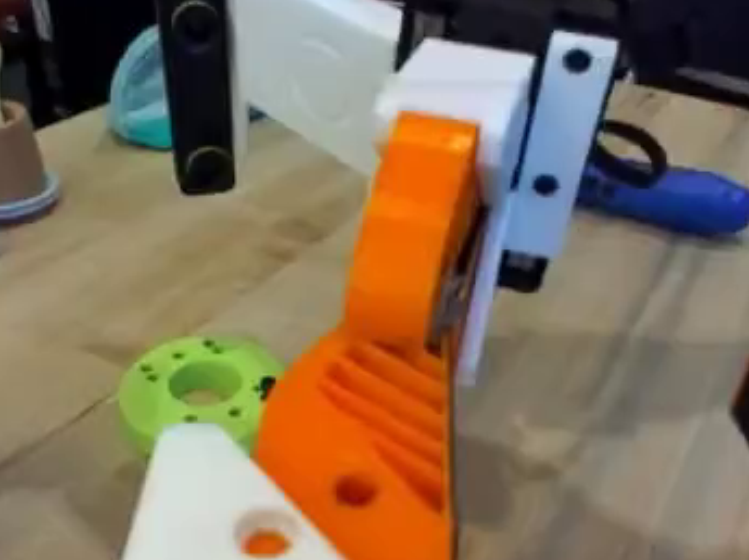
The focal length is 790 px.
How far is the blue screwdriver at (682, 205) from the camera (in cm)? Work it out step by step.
Physical size ≈ 4.7 cm
Opposite edges: (677, 231), (689, 170)
Size in pixels = √((689 - 677)² + (231 - 170)²) = 62 px
Depth = focal length × physical size / size in pixels = 790 × 4.7 / 62 = 59.9 cm
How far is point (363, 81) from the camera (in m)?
0.27
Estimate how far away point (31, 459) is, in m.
0.39
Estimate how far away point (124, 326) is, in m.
0.48
